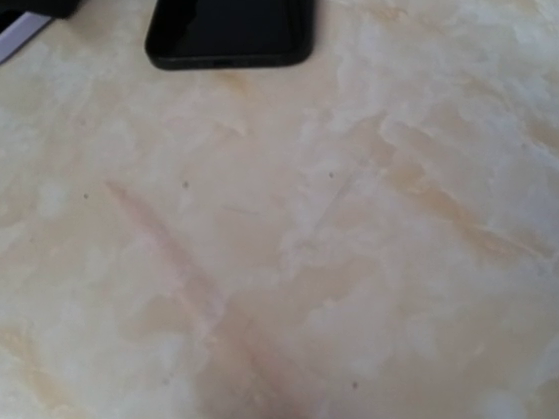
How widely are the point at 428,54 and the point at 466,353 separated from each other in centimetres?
11.8

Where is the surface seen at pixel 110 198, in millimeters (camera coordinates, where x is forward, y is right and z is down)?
(183, -62, -4)

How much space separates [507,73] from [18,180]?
7.90 inches

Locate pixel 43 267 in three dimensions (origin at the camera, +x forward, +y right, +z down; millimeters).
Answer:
(174, -85, 21)

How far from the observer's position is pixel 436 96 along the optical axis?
18.8 centimetres

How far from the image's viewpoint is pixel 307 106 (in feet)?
0.629

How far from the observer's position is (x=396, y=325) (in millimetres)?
152

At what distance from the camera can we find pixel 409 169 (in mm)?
175

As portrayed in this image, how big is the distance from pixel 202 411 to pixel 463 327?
3.29 inches

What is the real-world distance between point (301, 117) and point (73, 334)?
0.112 metres

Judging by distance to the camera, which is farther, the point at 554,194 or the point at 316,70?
the point at 316,70

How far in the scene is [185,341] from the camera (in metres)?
0.157

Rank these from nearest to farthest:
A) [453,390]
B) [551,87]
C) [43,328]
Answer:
1. [453,390]
2. [43,328]
3. [551,87]

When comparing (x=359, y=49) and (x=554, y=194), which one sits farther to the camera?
(x=359, y=49)

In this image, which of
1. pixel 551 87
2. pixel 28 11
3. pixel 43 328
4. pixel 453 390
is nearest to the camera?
pixel 453 390

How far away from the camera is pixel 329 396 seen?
0.145 metres

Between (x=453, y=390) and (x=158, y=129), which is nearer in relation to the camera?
(x=453, y=390)

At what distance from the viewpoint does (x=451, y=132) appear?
0.592 feet

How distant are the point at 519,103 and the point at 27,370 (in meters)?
0.203

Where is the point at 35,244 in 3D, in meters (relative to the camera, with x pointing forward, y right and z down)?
(0.178, -0.091, 0.013)

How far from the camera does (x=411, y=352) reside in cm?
14.8

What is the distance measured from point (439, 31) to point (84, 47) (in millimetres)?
158

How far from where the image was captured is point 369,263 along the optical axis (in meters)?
0.162
